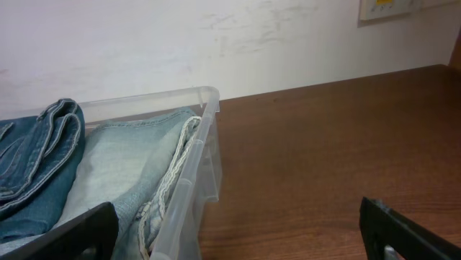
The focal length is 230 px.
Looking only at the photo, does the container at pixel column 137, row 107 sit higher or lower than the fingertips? higher
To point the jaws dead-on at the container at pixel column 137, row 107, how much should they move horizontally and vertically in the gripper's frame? left 13.9 centimetres and down 4.5 centimetres
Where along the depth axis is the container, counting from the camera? roughly 35.0 centimetres
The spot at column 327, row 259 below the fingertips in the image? yes
